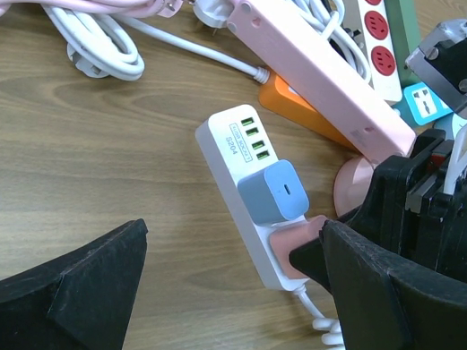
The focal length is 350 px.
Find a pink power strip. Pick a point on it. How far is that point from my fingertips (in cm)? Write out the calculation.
Where the fingertips would meet: at (234, 226), depth ≈ 14.9 cm
Pink power strip: at (270, 27), depth ≈ 27.6 cm
Ahead = object depth - fingertip depth = 27.6 - 14.9 = 12.7 cm
Right of the fingertips ≈ 2.3 cm
Down from the fingertips ≈ -14.4 cm
Distance = sqrt(ahead^2 + right^2 + down^2) = sqrt(12.7^2 + 2.3^2 + (-14.4)^2) = 19.3 cm
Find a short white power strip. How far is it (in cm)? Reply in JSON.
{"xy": [232, 139], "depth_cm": 28.6}
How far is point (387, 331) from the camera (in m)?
0.086
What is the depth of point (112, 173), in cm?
26.7
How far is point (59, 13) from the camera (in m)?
0.231
